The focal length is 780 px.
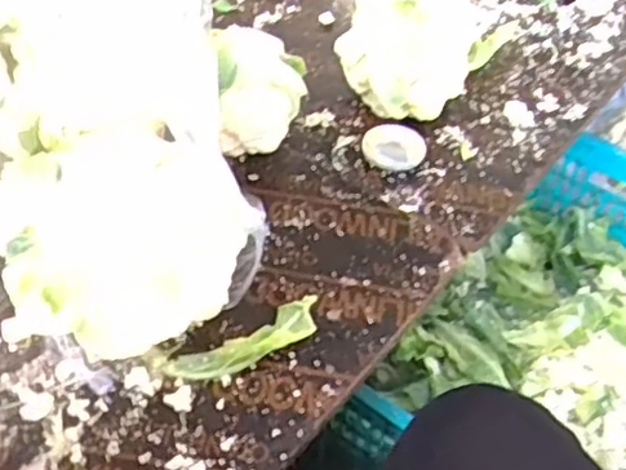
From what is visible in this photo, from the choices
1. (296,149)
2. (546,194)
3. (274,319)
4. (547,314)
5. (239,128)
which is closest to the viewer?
(274,319)

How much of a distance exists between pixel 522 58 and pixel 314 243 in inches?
19.68

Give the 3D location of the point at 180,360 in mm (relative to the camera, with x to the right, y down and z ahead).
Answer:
(-105, 99, 621)

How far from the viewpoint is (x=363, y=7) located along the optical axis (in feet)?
2.900

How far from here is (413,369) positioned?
909 millimetres

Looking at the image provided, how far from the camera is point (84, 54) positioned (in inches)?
26.63

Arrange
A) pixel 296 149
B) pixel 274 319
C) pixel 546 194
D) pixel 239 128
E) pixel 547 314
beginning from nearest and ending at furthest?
1. pixel 274 319
2. pixel 239 128
3. pixel 296 149
4. pixel 547 314
5. pixel 546 194

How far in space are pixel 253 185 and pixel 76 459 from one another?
1.077ft

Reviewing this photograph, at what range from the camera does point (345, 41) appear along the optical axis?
89.2 cm

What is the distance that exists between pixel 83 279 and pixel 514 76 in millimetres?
681

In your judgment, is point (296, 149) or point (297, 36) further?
point (297, 36)

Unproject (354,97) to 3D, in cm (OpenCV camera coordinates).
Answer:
(5.0, -16.5, 93.2)

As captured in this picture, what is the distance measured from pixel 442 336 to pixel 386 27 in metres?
0.354

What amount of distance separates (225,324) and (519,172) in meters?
0.393

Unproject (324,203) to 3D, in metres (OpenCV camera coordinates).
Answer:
(0.012, -0.032, 0.785)

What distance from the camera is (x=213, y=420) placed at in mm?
596

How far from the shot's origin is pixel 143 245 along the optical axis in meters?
0.550

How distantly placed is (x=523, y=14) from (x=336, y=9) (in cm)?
28.8

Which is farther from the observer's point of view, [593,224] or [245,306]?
[593,224]

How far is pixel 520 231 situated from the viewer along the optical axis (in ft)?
3.819

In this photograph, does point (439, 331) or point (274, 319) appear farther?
point (439, 331)

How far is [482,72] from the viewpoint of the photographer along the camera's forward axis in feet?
3.328

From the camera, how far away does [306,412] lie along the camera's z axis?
1.989 feet
